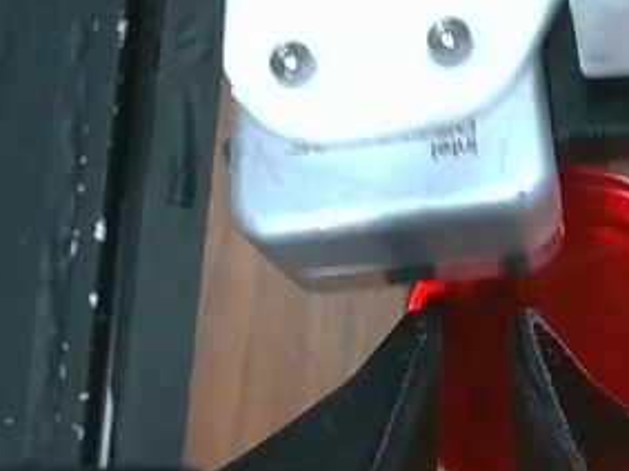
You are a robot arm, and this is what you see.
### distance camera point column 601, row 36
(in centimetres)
9.0 cm

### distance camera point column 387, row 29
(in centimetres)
10.8 cm

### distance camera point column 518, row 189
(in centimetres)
10.0 cm

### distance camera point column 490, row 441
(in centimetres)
15.0 cm

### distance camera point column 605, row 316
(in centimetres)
14.3 cm

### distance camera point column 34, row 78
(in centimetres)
30.5 cm

